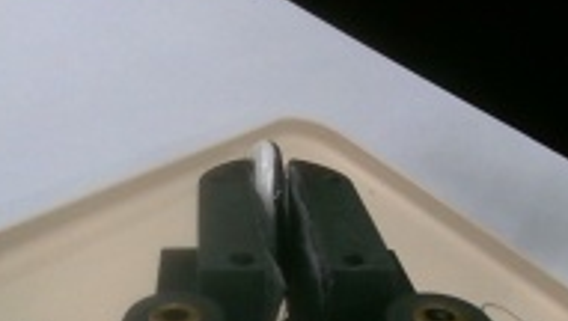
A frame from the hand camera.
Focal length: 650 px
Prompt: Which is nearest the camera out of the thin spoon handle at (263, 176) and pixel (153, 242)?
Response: The thin spoon handle at (263, 176)

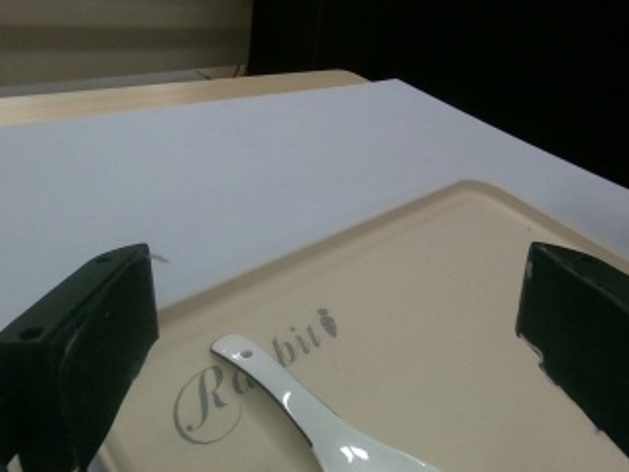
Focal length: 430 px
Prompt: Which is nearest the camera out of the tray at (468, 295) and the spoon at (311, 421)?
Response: The spoon

